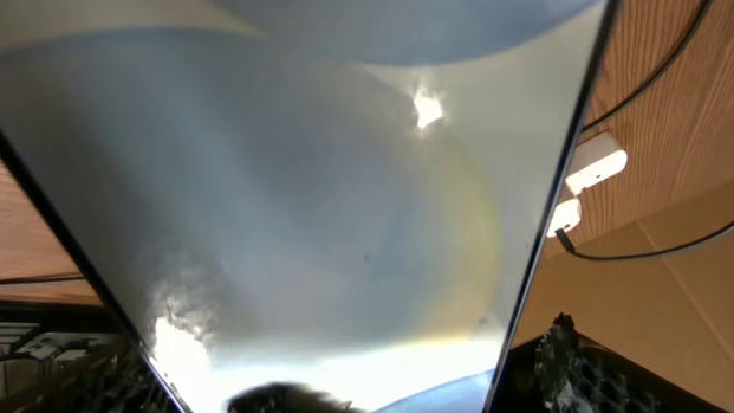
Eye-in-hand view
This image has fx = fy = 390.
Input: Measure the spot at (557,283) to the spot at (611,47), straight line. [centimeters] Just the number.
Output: 54.2
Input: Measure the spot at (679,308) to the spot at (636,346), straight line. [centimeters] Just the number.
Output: 8.8
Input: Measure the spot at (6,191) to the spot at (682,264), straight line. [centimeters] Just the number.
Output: 83.0
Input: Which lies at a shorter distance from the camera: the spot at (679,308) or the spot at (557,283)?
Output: spot at (679,308)
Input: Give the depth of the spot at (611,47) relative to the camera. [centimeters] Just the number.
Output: 26.0
